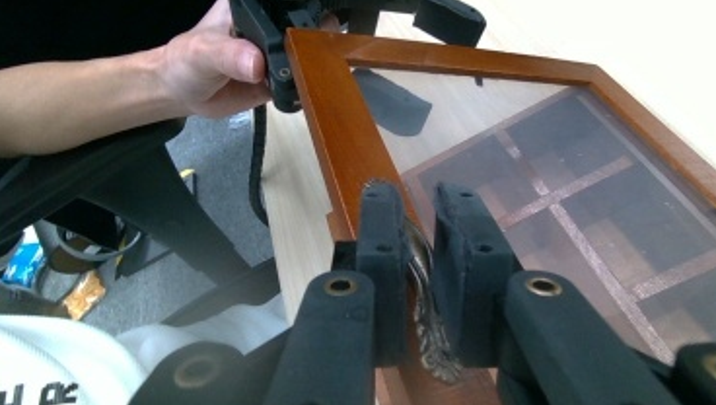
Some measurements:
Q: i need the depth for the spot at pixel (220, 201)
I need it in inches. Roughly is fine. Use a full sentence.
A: Seen from the camera, the spot at pixel (220, 201) lies at a depth of 67 inches.
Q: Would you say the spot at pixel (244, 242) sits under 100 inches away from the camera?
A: yes
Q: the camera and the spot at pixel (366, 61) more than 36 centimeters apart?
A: no
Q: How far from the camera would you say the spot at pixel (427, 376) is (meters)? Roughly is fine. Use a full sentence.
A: From the viewpoint of this photo, the spot at pixel (427, 376) is 0.09 meters away.
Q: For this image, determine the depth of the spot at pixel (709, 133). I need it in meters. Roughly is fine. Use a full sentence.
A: The depth of the spot at pixel (709, 133) is 0.26 meters.
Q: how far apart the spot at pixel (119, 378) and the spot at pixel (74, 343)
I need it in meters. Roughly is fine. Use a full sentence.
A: The straight-line distance between the spot at pixel (119, 378) and the spot at pixel (74, 343) is 0.06 meters.
